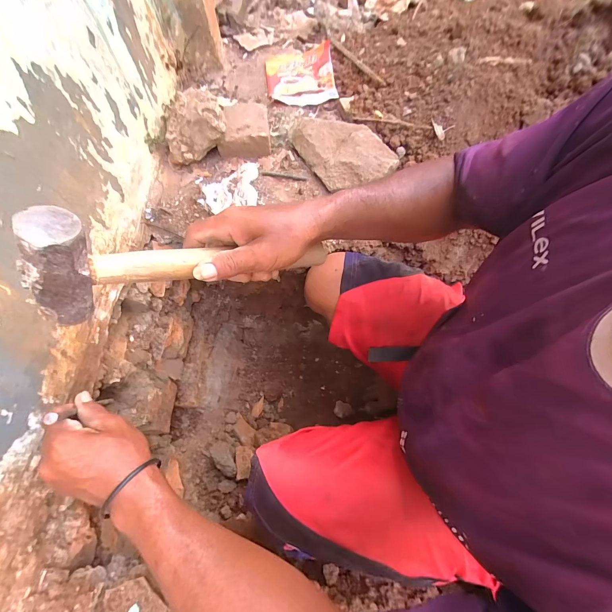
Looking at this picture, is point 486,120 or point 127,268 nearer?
point 127,268

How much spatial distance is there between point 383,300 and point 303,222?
8.91 inches

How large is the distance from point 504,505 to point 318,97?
836 millimetres

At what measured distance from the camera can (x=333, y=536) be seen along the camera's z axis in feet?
1.172

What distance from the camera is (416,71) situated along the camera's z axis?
66.7 centimetres

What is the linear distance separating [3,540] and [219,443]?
1.389 feet

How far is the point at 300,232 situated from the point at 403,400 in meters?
0.282

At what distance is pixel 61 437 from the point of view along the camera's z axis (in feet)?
0.946

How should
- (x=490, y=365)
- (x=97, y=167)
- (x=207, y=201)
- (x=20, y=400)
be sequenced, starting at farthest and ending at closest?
1. (x=207, y=201)
2. (x=97, y=167)
3. (x=20, y=400)
4. (x=490, y=365)

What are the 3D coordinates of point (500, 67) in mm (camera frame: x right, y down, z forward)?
(404, -495, 622)

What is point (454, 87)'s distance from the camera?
59.9 centimetres

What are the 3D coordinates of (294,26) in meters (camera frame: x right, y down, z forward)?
(-0.041, -0.971, 1.043)

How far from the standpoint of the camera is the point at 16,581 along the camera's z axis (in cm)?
30.8

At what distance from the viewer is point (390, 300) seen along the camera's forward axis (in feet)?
1.548

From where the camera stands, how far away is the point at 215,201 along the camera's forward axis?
56.8 centimetres

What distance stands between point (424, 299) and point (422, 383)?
16.2 cm

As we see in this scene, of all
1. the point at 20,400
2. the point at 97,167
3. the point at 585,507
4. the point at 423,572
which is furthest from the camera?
the point at 97,167

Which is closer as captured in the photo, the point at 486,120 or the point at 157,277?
the point at 157,277

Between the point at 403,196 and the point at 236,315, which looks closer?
the point at 403,196

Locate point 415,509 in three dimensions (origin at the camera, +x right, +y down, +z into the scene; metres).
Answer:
(0.139, 0.258, 0.380)

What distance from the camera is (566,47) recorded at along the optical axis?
0.603m

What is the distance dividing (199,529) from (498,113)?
32.05 inches

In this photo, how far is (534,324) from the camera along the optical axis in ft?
0.691
